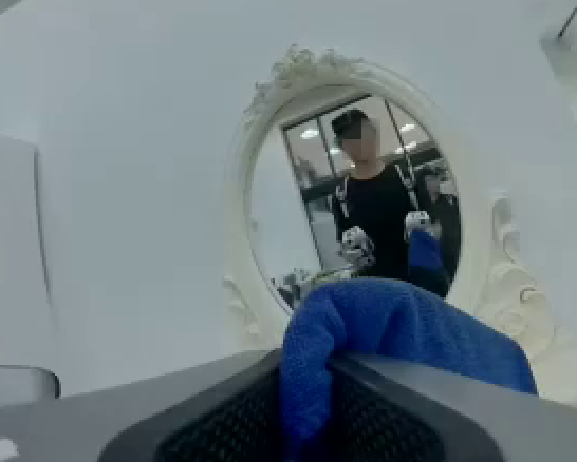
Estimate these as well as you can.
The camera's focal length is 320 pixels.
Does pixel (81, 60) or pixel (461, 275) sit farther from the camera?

pixel (81, 60)

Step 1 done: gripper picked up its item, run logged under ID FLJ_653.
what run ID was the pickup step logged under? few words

FLJ_653

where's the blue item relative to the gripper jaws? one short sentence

The blue item is pinched between the two gripper jaws.

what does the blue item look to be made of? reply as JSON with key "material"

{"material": "fabric"}

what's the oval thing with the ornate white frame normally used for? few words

seeing your reflection

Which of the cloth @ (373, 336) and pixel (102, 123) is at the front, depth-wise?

cloth @ (373, 336)

